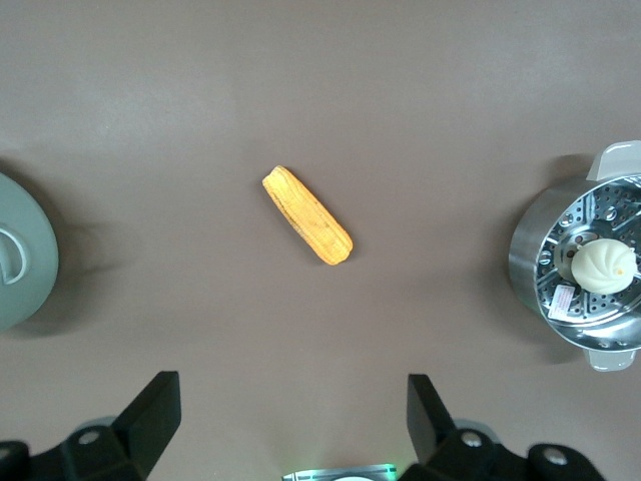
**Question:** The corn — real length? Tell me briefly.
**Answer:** Approximately 151 millimeters.

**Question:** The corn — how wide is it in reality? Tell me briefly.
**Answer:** 48 millimeters wide.

